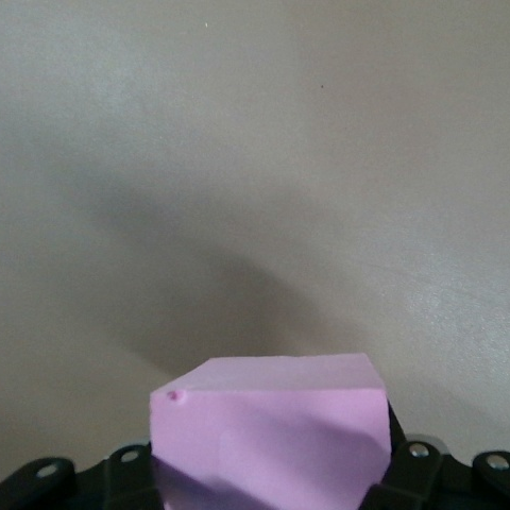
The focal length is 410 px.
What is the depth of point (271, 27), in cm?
24.9
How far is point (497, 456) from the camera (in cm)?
10.6
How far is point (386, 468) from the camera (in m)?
0.105
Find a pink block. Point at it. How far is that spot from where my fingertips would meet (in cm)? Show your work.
Where the fingertips would meet: pixel (286, 406), depth ~ 16.4 cm
Pink block: pixel (284, 432), depth ~ 10.5 cm
Ahead = object depth - fingertip depth = 10.5 - 16.4 = -5.9 cm
Right of the fingertips ~ 0.3 cm
Down from the fingertips ~ -1.5 cm
Distance = sqrt(ahead**2 + right**2 + down**2) = sqrt((-5.9)**2 + 0.3**2 + (-1.5)**2) = 6.1 cm
